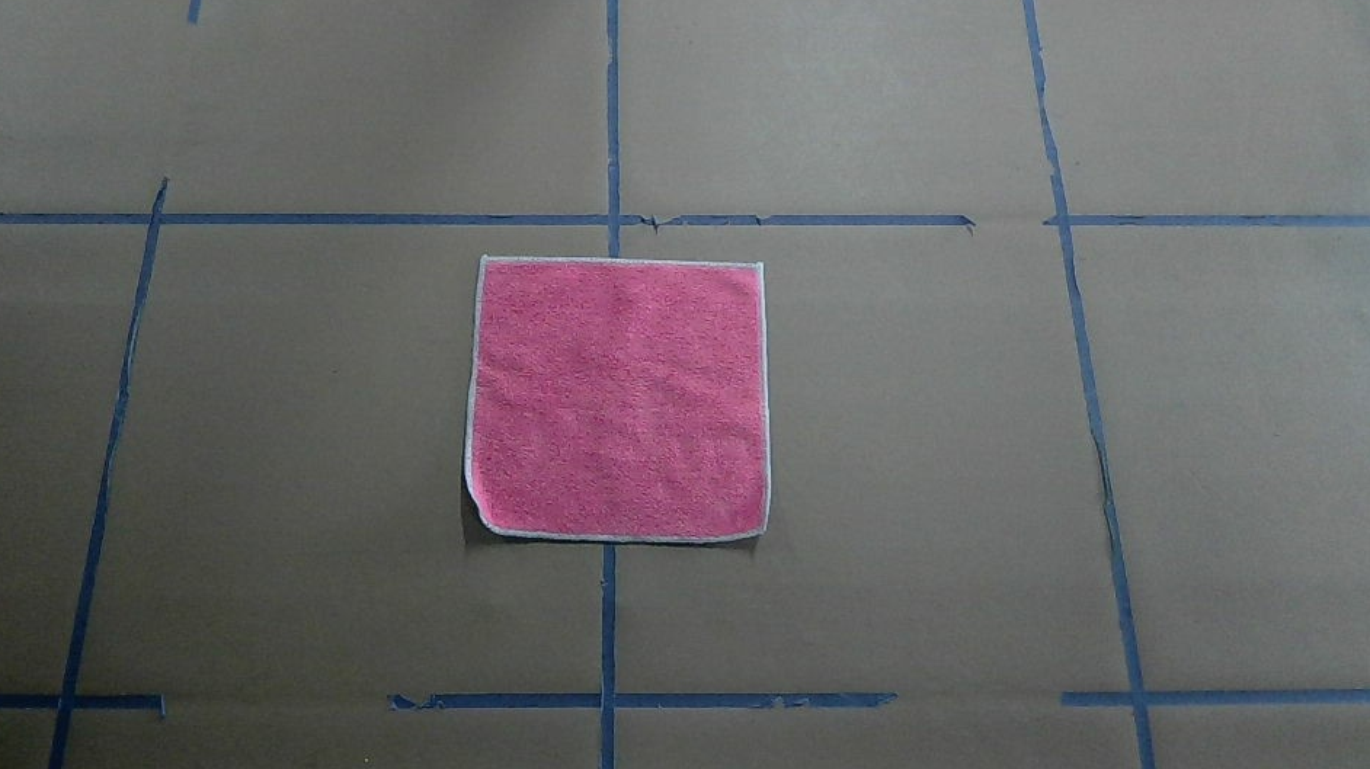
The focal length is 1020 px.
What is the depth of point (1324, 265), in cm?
88.9
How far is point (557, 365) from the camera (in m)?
0.846
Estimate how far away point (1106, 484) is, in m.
0.818
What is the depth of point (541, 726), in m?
0.748
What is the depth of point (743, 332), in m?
0.858
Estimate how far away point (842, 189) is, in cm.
90.8
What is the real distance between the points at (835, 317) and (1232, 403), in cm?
33.2
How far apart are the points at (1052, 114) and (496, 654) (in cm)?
68.3
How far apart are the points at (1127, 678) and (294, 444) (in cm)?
67.0
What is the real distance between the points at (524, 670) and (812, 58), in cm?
60.8
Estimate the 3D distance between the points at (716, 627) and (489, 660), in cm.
17.3
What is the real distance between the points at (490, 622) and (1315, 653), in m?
0.626
